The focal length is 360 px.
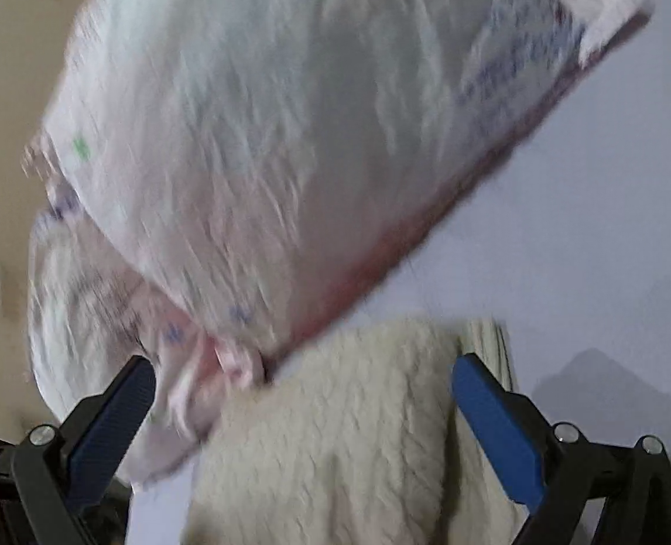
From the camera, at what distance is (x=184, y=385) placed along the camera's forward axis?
14.12 inches

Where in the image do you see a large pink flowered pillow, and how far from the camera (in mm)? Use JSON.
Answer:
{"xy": [307, 112], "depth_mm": 183}

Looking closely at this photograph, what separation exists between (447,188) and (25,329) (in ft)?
2.52

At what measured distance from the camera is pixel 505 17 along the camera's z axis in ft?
0.48

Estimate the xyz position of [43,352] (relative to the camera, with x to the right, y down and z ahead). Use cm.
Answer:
(-42.0, 12.2, 38.6)

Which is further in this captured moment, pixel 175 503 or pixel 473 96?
pixel 175 503

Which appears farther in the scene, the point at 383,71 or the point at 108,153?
the point at 108,153

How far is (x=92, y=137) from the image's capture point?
222 mm

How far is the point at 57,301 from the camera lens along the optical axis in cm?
33.9

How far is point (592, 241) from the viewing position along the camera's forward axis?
0.14 metres

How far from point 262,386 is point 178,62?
0.28 metres

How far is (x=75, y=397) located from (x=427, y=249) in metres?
0.50

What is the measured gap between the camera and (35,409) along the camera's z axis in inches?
27.53

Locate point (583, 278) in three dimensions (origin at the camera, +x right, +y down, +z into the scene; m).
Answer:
(0.115, 0.004, 0.138)

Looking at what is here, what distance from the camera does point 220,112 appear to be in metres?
0.18

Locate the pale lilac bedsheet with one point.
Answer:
(657,229)

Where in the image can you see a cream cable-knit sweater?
(335, 469)

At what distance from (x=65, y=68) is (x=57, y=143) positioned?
75mm

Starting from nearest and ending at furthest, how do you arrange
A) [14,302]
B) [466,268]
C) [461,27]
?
1. [461,27]
2. [466,268]
3. [14,302]

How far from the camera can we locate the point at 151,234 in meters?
0.25
